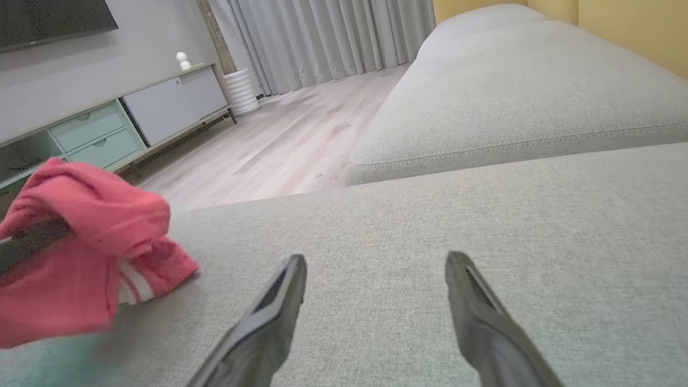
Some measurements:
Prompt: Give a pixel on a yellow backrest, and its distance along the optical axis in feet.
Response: (661,23), 2.1 feet

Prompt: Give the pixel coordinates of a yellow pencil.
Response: no yellow pencil visible

